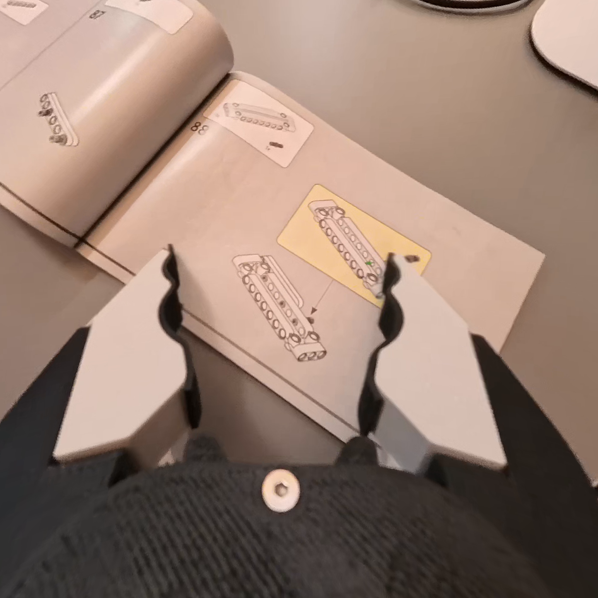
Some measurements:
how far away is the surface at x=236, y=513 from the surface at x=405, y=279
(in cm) 8.5 centimeters
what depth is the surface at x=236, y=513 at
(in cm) 5.0 centimeters
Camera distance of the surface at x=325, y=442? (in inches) 5.5 inches
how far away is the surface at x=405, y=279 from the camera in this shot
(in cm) 11.0 centimeters
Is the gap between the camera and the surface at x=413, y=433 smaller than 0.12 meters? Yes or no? yes
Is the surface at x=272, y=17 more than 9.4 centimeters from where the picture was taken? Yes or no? yes
